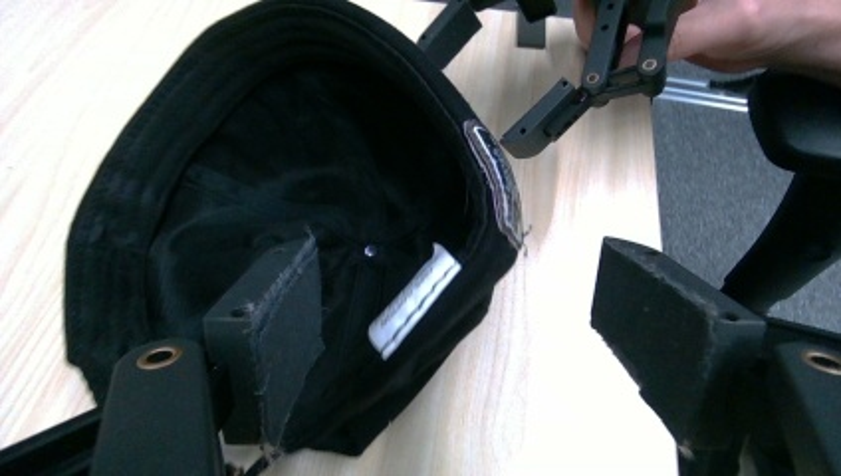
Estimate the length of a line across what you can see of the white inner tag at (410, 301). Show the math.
True size ~ 3.0 cm
Endpoints: (376, 346), (448, 254)
Size in the image = sqrt((448 - 376)**2 + (346 - 254)**2) = 117 px
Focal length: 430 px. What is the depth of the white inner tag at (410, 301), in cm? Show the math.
Distance = focal length * true size / size in the image = 430 * 3.0 / 117 = 11.0 cm
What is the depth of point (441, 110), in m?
0.129
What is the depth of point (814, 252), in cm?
37.3
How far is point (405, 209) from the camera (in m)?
0.238
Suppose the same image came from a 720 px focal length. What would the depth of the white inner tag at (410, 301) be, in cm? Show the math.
Distance = focal length * true size / size in the image = 720 * 3.0 / 117 = 18.5 cm
